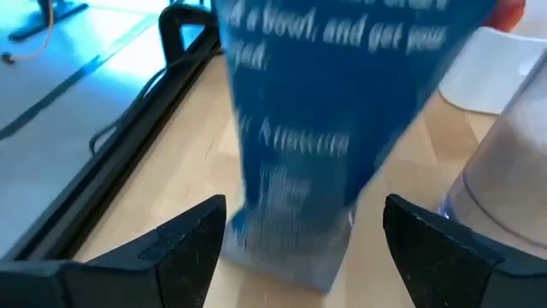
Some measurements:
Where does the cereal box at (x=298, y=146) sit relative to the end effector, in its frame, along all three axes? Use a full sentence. To touch the cereal box at (x=298, y=146), the robot must shift its gripper 0.3 cm to the left, 2.9 cm up and 1.6 cm back.
